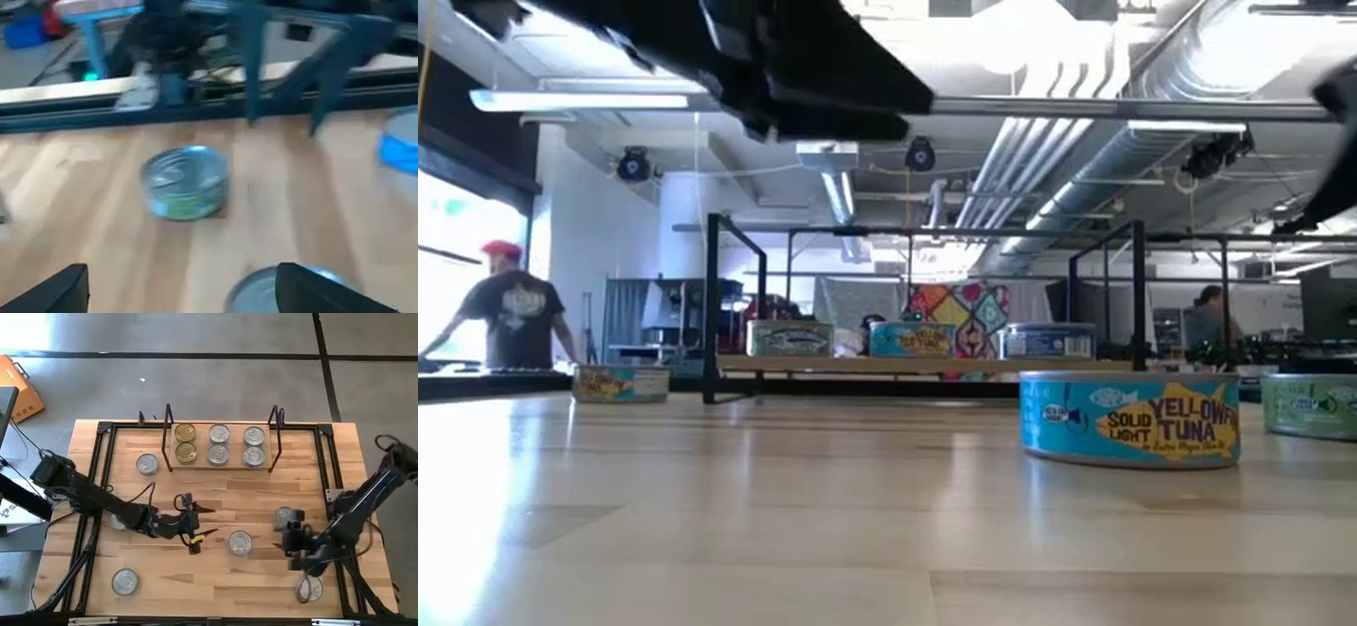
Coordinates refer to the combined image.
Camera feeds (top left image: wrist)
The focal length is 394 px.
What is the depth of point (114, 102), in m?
0.585
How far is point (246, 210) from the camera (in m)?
0.373
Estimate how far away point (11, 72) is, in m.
3.726
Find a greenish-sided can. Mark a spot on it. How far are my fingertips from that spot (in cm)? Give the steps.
Where the fingertips would meet: pixel (188, 283), depth ≈ 11.0 cm
Greenish-sided can: pixel (184, 185), depth ≈ 37.2 cm
Ahead = object depth − fingertip depth = 37.2 − 11.0 = 26.2 cm
Right of the fingertips ≈ 2.1 cm
Down from the fingertips ≈ -4.7 cm
Straight-line distance = √(ahead² + right² + down²) = √(26.2² + 2.1² + (-4.7)²) = 26.7 cm
